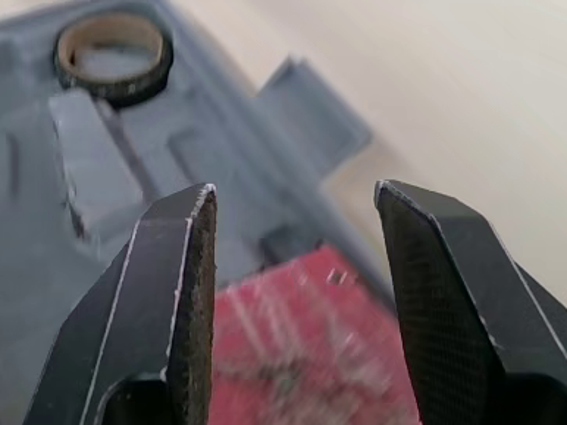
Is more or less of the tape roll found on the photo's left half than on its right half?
more

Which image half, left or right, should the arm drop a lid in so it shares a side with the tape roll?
left

